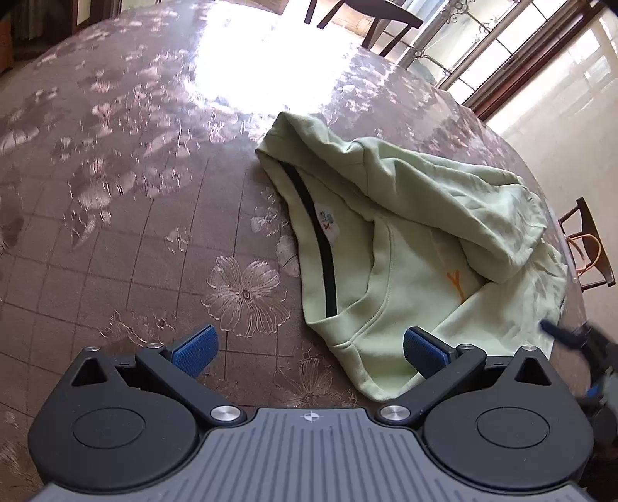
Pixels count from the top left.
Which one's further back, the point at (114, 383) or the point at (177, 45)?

Of the point at (114, 383) and the point at (177, 45), the one with the larger depth is the point at (177, 45).

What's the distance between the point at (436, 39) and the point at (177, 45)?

The 3D distance between the point at (436, 39) and the point at (177, 45) comes to 2367 mm.

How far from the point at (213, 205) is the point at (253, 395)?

A straight line from the point at (253, 395) to the point at (213, 205) would be 135 mm long.

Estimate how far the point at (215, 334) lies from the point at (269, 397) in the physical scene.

The segment joining the point at (269, 397) and the point at (215, 334) has a length of 61 mm.

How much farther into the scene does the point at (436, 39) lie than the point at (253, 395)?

The additional distance from the camera to the point at (436, 39), beyond the point at (253, 395), is 1491 mm.

